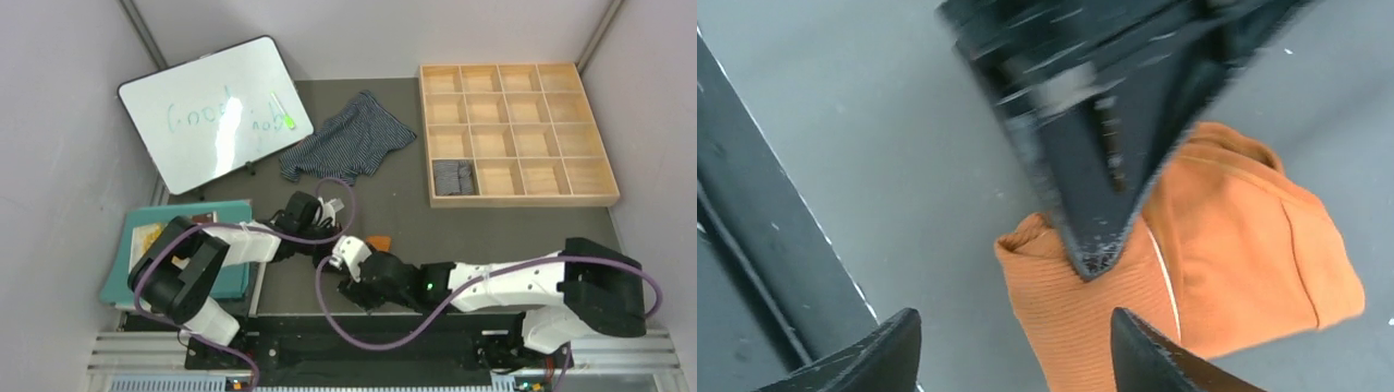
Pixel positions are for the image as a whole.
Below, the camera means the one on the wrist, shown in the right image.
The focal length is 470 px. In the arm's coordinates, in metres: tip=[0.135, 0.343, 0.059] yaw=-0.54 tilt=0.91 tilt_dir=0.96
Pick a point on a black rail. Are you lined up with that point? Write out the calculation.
Black rail: at (740, 204)
Going straight down, the gripper lands at: (1008, 309)
Offset right in the image ≈ -0.111 m
Offset up in the image ≈ 0.042 m
Image right, in the arm's axes = (cos(yaw), sin(yaw)) = (cos(-0.54), sin(-0.54)) = (0.858, -0.514)
Image up, in the arm's axes = (-sin(yaw), cos(yaw)) = (0.514, 0.858)
Move = offset right × image right + offset up × image up = -0.111 × (0.858, -0.514) + 0.042 × (0.514, 0.858) = (-0.074, 0.093) m
Goal = tip + move = (0.135, 0.343) + (-0.074, 0.093) = (0.061, 0.436) m
Length of the move = √((-0.074)² + 0.093²) = 0.119 m
Lined up (within 0.02 m)? 0.119 ≥ 0.02, so no
